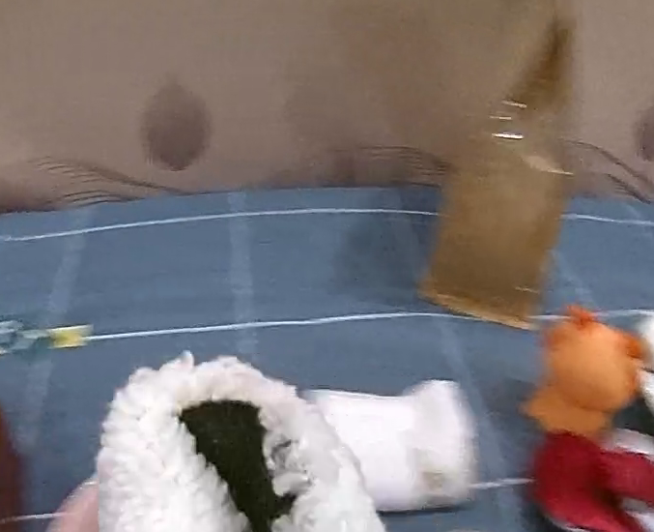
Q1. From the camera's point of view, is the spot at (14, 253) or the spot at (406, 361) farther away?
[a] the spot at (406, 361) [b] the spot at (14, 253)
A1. [b] the spot at (14, 253)

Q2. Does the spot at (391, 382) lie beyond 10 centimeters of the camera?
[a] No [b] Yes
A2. [b] Yes

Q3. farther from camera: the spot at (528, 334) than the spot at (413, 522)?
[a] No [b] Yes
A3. [b] Yes

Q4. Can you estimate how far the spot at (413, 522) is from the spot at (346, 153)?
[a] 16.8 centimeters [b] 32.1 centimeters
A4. [b] 32.1 centimeters

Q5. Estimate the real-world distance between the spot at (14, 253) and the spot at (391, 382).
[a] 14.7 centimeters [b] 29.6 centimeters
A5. [b] 29.6 centimeters

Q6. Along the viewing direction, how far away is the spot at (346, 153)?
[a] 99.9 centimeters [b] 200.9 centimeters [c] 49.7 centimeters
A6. [c] 49.7 centimeters

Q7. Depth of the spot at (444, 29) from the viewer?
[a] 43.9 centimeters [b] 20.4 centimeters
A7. [a] 43.9 centimeters

